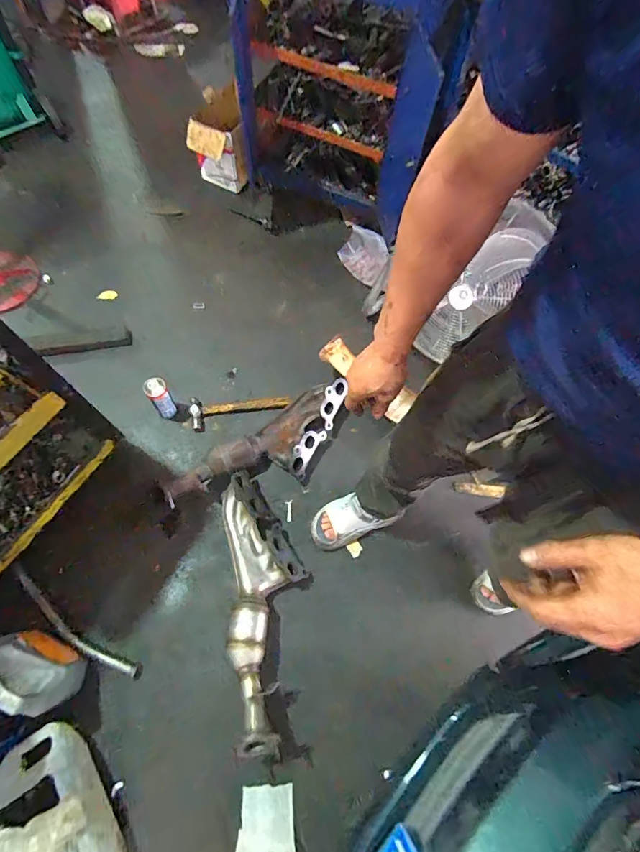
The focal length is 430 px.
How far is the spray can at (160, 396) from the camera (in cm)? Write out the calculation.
Endpoints: (150, 378), (170, 419)
Real size ~ 14.4 cm
Size in pixels = sqrt((170 - 150)**2 + (419 - 378)**2) = 46 px
Depth = focal length * real size / size in pixels = 430 * 14.4 / 46 = 134.6 cm
